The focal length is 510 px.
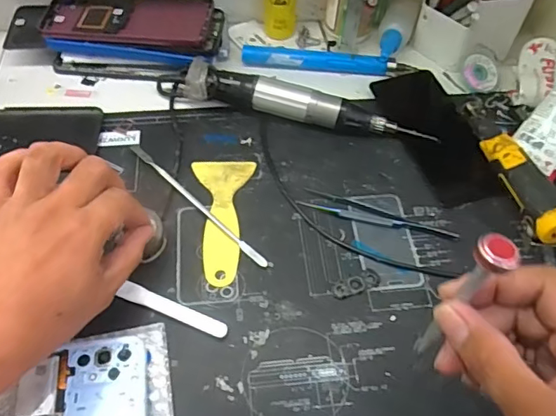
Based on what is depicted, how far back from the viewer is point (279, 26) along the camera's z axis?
0.56 metres

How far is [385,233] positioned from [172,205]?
0.18 meters

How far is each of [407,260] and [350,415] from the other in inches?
5.16

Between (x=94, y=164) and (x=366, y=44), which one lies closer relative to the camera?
(x=94, y=164)

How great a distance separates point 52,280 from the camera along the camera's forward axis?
0.29 metres

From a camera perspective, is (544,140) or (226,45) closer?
(544,140)

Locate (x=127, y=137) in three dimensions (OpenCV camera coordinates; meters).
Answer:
(-0.141, -0.067, 0.475)

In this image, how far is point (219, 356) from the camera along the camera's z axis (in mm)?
354

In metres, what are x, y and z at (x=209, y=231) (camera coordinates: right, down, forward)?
(-0.056, 0.019, 0.414)

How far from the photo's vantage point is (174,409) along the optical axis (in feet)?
1.08

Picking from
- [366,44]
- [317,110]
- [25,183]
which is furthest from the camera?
[366,44]

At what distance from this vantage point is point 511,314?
0.822ft

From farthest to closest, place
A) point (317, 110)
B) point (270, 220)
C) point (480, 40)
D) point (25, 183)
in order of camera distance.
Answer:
point (480, 40) > point (317, 110) > point (270, 220) > point (25, 183)

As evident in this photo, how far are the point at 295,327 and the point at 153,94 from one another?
0.28m

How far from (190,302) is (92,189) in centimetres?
11.3

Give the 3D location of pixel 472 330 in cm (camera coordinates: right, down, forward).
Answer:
(8.9, 5.6, 23.1)

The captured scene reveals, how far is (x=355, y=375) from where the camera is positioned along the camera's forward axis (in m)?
0.35

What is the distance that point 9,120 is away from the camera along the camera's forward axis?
479 mm

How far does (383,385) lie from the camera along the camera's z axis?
1.139 ft

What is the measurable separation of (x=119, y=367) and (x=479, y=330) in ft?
0.75

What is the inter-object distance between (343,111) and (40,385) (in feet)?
1.07

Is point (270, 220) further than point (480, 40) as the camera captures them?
No

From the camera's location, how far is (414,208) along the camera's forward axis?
0.44m
